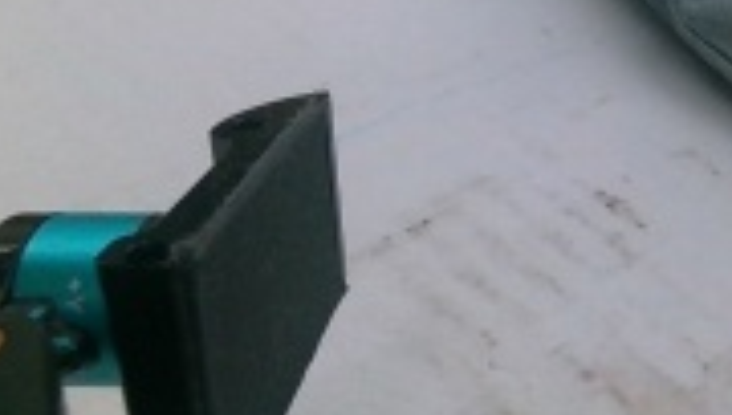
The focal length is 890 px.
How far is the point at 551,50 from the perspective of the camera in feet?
0.892

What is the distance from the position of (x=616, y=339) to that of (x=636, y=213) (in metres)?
0.042

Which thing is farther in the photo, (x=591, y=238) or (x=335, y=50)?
(x=335, y=50)

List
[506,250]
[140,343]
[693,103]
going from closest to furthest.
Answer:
[140,343] → [506,250] → [693,103]

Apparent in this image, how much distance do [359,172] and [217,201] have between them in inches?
5.78

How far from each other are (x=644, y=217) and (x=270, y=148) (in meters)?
0.148

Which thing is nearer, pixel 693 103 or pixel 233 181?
pixel 233 181

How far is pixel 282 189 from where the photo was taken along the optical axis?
9.1cm

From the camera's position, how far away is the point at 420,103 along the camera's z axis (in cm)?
24.9

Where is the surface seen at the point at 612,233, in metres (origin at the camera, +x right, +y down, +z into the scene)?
(0.060, 0.007, 0.211)

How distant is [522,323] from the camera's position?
0.190 meters

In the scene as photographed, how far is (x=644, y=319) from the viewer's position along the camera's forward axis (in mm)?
190

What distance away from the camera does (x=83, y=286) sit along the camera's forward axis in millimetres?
82

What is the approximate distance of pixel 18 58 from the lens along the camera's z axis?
26.1 cm

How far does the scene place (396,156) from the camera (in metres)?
0.232

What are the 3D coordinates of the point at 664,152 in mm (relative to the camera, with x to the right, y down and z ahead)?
(82, -15, 234)

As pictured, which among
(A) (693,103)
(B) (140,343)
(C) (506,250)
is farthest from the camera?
(A) (693,103)

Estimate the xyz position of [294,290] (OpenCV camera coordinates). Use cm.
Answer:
(-0.7, 0.8, 9.3)

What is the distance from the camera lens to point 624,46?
0.900 feet

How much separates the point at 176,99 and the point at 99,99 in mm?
19

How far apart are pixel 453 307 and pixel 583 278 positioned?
0.031 metres

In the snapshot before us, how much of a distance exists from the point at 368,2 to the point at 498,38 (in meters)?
0.045

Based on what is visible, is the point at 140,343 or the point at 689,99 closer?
the point at 140,343
